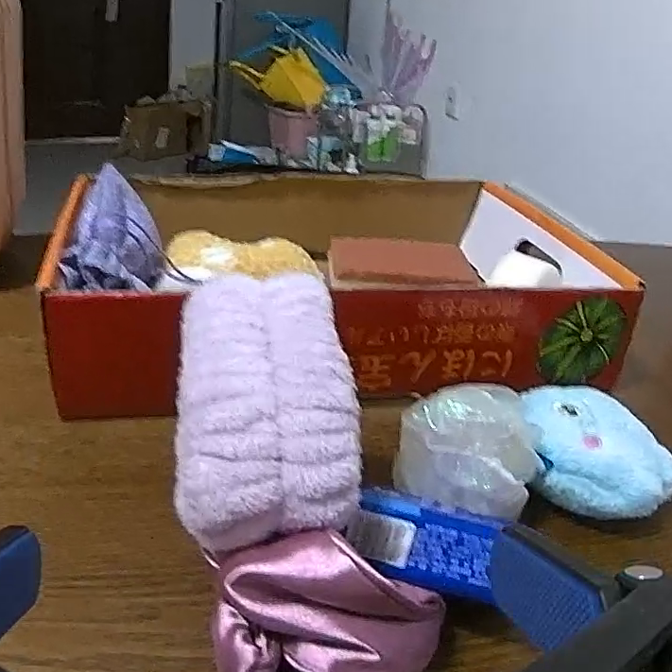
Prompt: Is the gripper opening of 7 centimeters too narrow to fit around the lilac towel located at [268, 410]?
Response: no

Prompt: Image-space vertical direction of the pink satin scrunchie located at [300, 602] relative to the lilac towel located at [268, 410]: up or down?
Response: down

